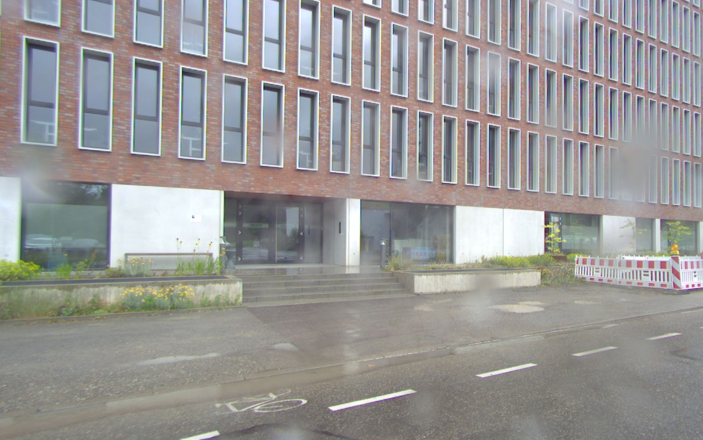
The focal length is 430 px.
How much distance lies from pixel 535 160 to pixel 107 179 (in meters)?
19.0

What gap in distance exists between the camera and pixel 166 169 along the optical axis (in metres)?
14.2

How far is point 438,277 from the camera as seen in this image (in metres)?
13.4

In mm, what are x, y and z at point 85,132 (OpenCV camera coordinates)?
(-8103, -2561, 13477)

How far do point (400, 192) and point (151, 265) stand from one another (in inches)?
385

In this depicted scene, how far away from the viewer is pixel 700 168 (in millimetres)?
29488

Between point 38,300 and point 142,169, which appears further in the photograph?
point 142,169

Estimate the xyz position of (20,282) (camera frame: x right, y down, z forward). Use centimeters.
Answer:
(-636, 115, 851)

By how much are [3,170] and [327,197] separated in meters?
10.5

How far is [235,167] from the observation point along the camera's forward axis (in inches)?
597

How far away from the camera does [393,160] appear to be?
18621 millimetres

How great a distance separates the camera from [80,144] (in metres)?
13.1

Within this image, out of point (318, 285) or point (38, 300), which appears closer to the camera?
point (38, 300)

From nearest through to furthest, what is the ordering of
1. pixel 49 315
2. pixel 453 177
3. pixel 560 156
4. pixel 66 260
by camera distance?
pixel 49 315 < pixel 66 260 < pixel 453 177 < pixel 560 156

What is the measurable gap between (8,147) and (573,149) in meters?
24.5

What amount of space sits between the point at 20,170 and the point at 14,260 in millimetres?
3427

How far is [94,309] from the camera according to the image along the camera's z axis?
8.96m

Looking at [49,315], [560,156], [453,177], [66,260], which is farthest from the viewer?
[560,156]

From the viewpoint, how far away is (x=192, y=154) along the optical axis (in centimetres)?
1446

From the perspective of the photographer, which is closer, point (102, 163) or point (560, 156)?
point (102, 163)

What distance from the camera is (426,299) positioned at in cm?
1312

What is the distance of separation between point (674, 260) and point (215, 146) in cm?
1575

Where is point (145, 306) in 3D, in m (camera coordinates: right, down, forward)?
(-4.42, 1.79, 9.35)
